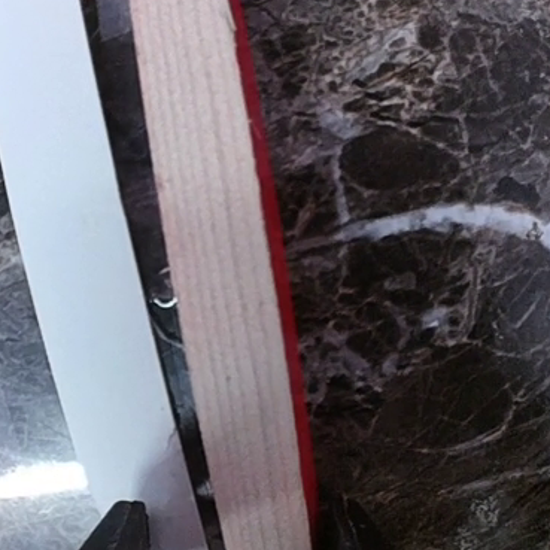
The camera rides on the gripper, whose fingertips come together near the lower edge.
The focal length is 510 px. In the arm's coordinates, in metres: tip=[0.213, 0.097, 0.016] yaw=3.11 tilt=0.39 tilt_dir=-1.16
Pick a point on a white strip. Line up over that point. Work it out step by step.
White strip: at (30, 29)
Spot straight below the gripper: (235, 524)
Error right in the picture ≈ -0.046 m
Error up in the picture ≈ 0.104 m
Picture right, in the arm's axes = (cos(yaw), sin(yaw)) = (cos(3.11), sin(3.11)) = (-1.000, 0.032)
Picture up, in the arm's axes = (-sin(yaw), cos(yaw)) = (-0.032, -1.000)
Move = error right × picture right + error up × picture up = -0.046 × (-1.000, 0.032) + 0.104 × (-0.032, -1.000) = (0.043, -0.105) m
New position = tip + move = (0.213, 0.097) + (0.043, -0.105) = (0.256, -0.008) m
Length of the move = √(0.043² + (-0.105)²) = 0.113 m
Lined up before the move (within 0.02 m)? 0.113 ≥ 0.02, so no
